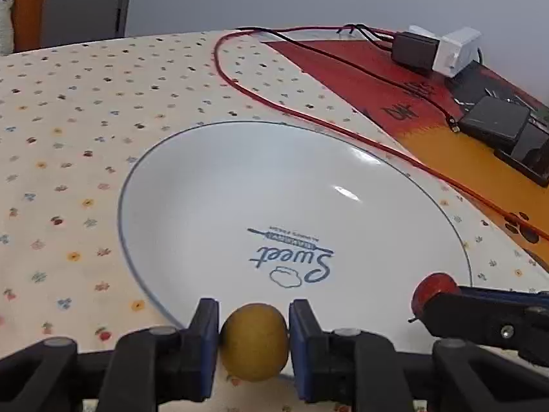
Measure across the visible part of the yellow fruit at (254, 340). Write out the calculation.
Real size ≈ 2.4 cm
Edges: (254, 303), (254, 382)
Size in the image = 382 - 303 = 79 px
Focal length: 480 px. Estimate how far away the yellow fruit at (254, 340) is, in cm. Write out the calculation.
Distance from the camera = focal length · real size / size in the image = 480 · 2.4 / 79 = 14.6 cm
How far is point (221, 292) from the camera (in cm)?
26.2
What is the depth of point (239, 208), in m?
0.320
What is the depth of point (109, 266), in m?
0.265
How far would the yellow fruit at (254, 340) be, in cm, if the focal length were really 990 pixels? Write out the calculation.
Distance from the camera = focal length · real size / size in the image = 990 · 2.4 / 79 = 30.1 cm
